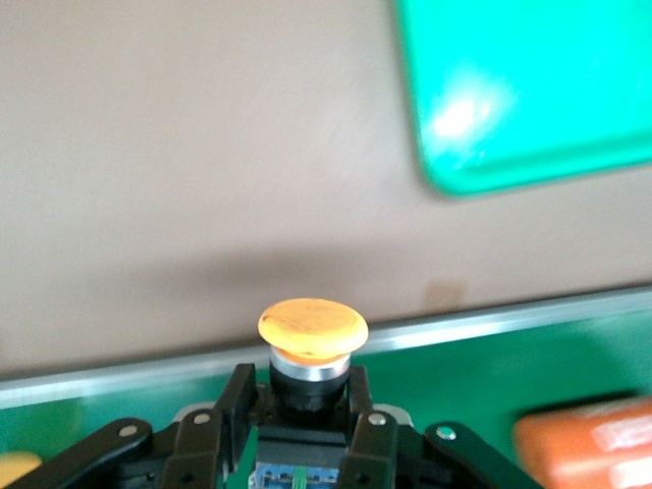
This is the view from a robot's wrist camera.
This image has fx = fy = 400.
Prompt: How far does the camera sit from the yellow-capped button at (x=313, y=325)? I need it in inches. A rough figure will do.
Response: Approximately 5 in.

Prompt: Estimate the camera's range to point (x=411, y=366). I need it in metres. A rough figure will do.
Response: The depth is 0.22 m.

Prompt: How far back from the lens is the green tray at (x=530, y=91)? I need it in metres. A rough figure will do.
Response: The camera is 0.27 m from the green tray at (x=530, y=91).

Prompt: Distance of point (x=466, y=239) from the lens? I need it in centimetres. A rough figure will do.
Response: Looks like 28 cm.

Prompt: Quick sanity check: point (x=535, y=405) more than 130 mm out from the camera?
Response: Yes

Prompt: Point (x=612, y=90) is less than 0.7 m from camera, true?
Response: Yes

